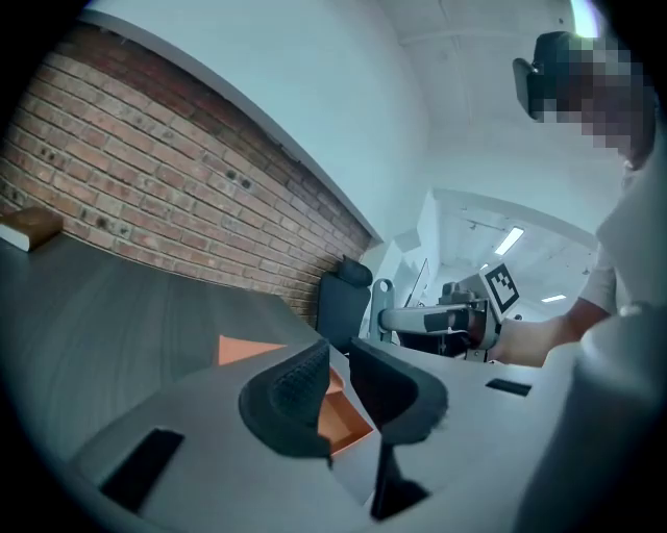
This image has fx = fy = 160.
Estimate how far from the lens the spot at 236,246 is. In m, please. ~0.605 meters.
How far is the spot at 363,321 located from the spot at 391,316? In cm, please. ~123.2 centimeters.
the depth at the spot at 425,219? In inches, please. ~51.2 inches.
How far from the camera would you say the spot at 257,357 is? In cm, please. ~7.5 centimeters.
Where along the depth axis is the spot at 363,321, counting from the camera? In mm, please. ~1298 millimeters.
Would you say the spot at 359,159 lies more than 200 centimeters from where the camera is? No.
